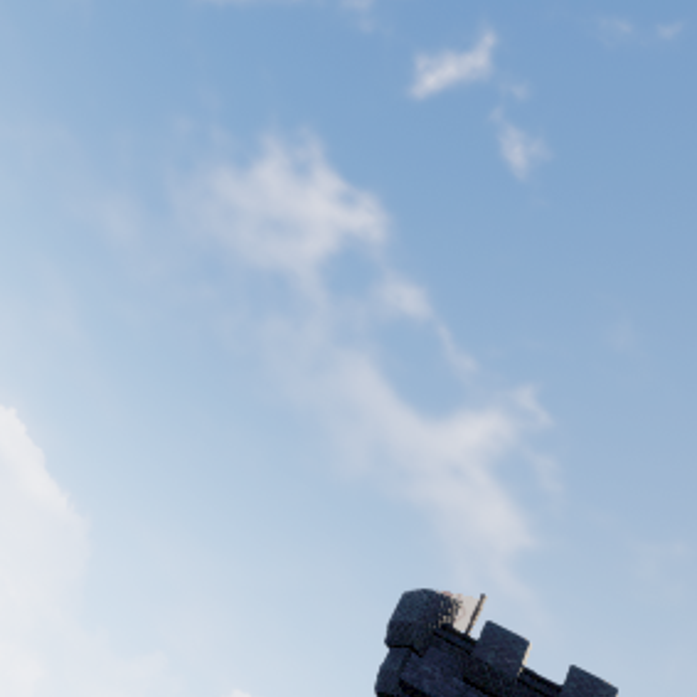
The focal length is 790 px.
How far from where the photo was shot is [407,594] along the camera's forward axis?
2741cm

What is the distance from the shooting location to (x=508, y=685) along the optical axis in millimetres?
24855

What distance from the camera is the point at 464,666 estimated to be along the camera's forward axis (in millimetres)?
25678

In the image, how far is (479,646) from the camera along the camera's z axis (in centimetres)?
2550
